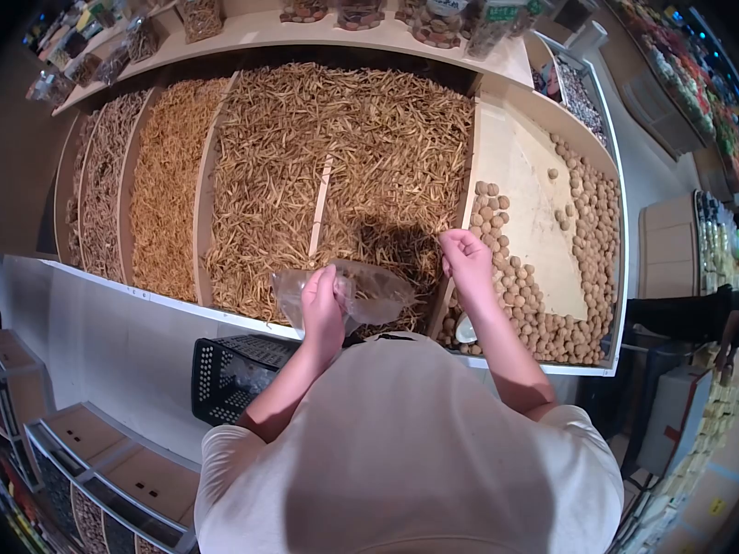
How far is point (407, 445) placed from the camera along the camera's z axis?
0.238 m

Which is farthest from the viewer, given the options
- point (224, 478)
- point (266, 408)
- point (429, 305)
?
point (429, 305)

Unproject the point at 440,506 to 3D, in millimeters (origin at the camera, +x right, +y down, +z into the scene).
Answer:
(57, 182, 166)

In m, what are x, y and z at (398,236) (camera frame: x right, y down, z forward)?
(0.061, -0.086, 0.592)

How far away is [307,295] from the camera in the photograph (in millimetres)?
414

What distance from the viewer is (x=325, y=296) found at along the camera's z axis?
39.8 centimetres

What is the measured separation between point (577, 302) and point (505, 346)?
536mm

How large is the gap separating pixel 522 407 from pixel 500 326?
0.566 ft

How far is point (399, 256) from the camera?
607 mm

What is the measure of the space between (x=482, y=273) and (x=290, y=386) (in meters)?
0.342

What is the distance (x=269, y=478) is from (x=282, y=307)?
17.68 inches

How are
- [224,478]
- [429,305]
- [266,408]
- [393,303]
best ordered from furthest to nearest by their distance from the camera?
[429,305]
[393,303]
[266,408]
[224,478]

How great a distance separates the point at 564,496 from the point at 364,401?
24.6 cm

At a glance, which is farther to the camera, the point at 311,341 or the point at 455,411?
the point at 311,341

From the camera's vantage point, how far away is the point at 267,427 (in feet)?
1.196

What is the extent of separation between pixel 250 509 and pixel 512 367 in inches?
16.27

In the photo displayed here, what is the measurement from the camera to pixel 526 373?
1.269 feet

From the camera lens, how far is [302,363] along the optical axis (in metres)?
0.399

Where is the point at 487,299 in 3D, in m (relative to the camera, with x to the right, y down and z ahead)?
(0.180, 0.033, 0.405)

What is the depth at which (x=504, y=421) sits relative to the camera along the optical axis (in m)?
0.246

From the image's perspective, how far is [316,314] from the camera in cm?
39.9

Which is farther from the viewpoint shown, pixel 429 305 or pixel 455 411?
pixel 429 305

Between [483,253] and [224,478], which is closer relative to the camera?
[224,478]
